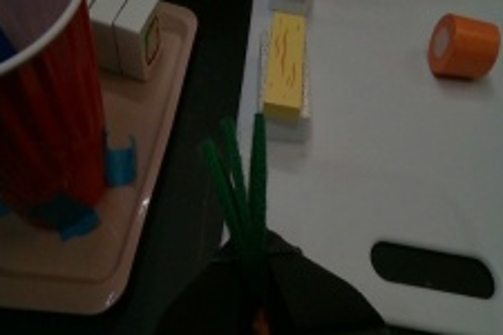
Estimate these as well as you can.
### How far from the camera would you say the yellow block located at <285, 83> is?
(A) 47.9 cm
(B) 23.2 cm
(B) 23.2 cm

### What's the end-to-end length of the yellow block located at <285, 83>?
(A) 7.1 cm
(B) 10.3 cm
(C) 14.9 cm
(A) 7.1 cm

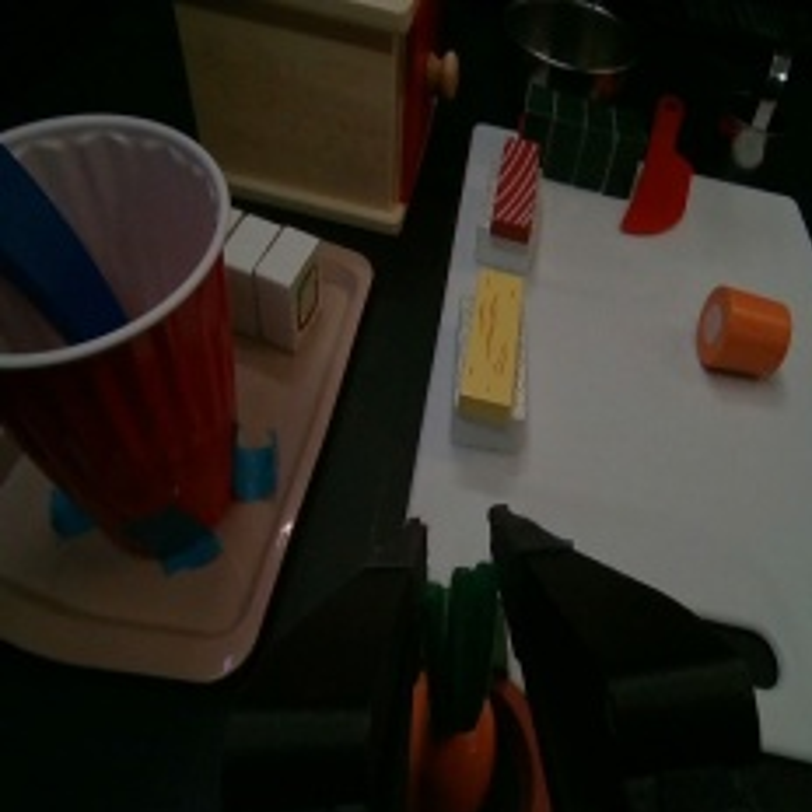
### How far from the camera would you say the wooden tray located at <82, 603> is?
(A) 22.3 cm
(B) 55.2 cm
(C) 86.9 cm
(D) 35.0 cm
(A) 22.3 cm

